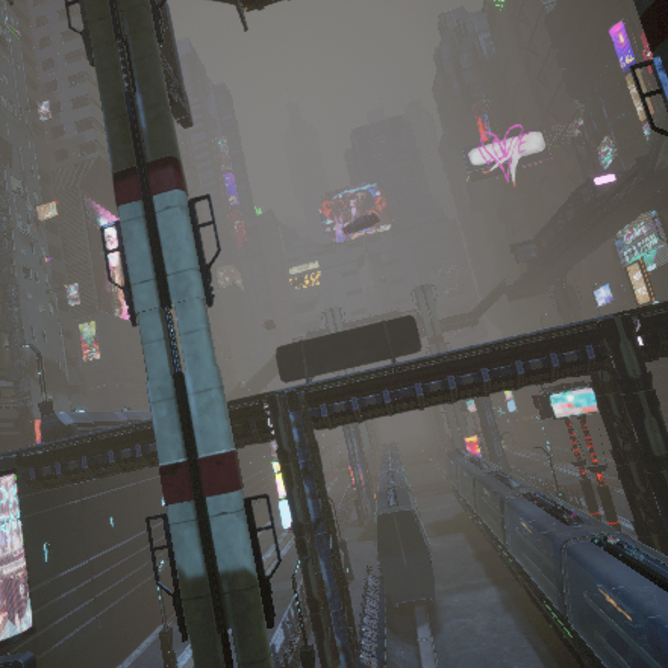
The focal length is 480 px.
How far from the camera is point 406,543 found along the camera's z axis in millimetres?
26371

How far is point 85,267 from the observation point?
52.6 m

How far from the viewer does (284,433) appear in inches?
800

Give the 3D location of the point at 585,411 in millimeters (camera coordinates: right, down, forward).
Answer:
(13517, 4269, 27119)

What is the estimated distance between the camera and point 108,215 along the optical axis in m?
63.3

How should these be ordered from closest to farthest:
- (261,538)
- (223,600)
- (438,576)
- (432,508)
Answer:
(223,600) < (438,576) < (261,538) < (432,508)

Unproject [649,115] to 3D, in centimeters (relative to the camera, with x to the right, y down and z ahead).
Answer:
(812, -562, 1338)

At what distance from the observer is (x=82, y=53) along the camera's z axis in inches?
2246

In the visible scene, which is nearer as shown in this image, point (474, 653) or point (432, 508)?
point (474, 653)

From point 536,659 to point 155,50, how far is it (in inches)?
1075

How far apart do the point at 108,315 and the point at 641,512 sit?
51568mm

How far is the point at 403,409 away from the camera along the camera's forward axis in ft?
67.9

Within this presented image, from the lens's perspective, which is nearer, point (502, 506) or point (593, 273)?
point (502, 506)

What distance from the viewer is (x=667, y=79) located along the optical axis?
44.0ft

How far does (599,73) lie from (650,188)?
29115 mm

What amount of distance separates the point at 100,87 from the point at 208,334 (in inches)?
349

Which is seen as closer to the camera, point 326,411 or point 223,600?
point 223,600

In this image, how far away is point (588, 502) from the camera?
2914cm

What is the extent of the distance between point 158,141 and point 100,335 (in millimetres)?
41910

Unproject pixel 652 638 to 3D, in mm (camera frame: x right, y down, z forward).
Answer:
(7703, 7454, 12103)

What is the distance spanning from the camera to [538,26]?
83.2 meters

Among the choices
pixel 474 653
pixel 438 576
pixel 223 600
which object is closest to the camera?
pixel 223 600

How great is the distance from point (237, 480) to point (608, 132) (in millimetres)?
62363
